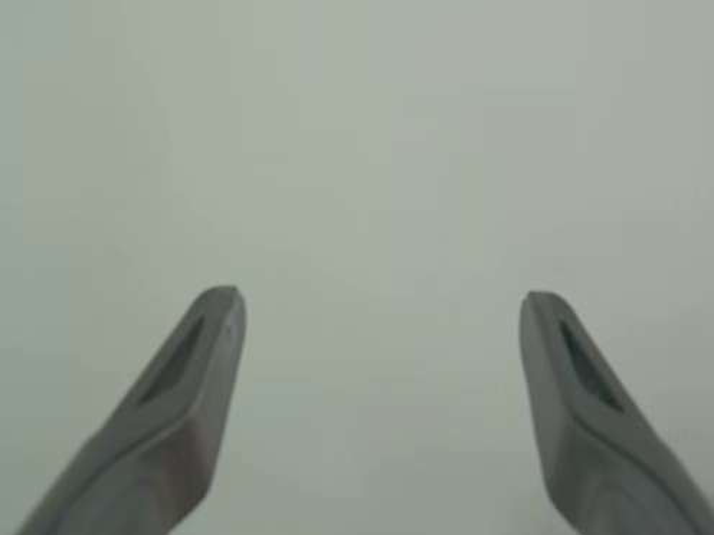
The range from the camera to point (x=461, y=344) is 72.6 cm.
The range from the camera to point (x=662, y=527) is 7.2 cm.
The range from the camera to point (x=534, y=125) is 65.1 cm.
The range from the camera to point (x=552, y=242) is 68.0 cm.
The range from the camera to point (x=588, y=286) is 68.5 cm.
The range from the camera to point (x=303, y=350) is 75.7 cm.
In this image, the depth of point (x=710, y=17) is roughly 59.8 cm.
